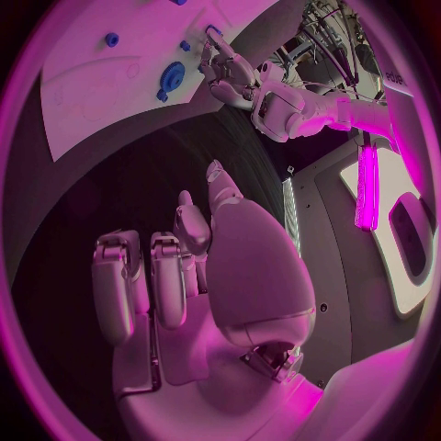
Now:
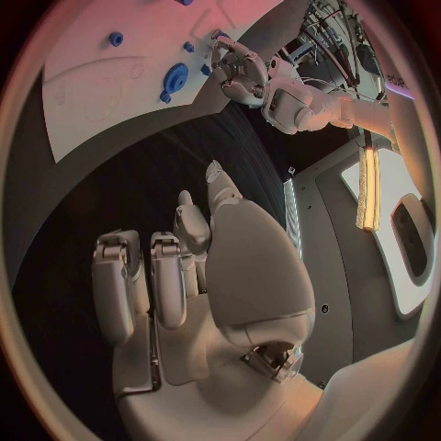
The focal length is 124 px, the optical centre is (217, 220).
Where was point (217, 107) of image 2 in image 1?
[215, 105]
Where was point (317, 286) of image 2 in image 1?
[316, 285]
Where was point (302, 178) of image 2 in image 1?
[301, 177]
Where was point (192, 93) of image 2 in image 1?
[189, 91]
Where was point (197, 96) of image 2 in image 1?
[195, 94]
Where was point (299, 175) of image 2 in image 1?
[297, 174]
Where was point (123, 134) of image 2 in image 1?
[121, 133]
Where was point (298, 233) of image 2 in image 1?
[297, 234]
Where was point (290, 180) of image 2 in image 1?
[289, 179]
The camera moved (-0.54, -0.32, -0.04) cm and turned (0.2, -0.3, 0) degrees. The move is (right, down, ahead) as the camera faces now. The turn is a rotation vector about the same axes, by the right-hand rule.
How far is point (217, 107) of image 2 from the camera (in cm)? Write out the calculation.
In image 1: (215, 105)
Lens distortion: too large to triangulate
Depth ≈ 56.5 cm
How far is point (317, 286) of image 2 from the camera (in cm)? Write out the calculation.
In image 1: (316, 285)
Lens distortion: too large to triangulate
Depth ≈ 103.2 cm
